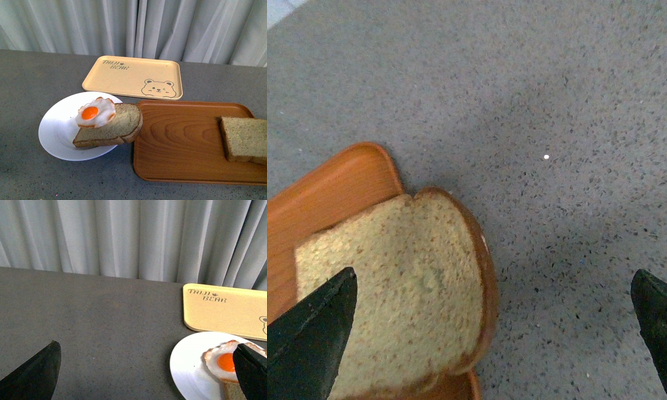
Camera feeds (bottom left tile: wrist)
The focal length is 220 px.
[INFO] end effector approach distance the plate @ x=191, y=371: 19.6 centimeters
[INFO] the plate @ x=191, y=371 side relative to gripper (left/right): Right
